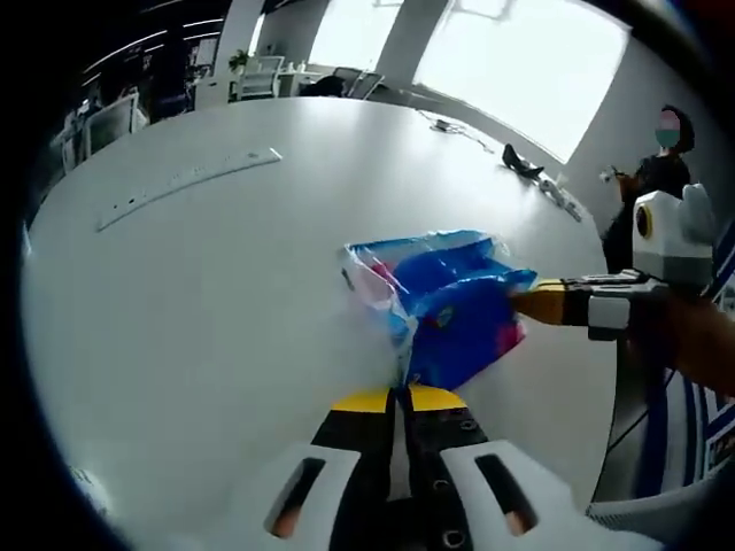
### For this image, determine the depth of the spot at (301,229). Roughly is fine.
approx. 22cm

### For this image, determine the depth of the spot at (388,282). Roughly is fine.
approx. 14cm

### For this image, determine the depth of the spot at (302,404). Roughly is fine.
approx. 12cm

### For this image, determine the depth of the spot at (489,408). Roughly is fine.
approx. 15cm

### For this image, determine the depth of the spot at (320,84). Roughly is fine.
approx. 166cm

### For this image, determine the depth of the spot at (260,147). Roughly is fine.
approx. 31cm

